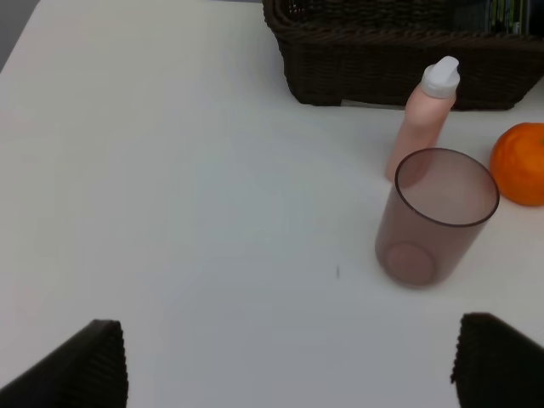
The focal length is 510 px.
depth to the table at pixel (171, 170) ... 46.9 cm
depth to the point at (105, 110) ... 50.6 cm
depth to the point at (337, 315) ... 39.5 cm
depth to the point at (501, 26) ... 52.5 cm
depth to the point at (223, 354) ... 37.3 cm
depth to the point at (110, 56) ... 55.3 cm
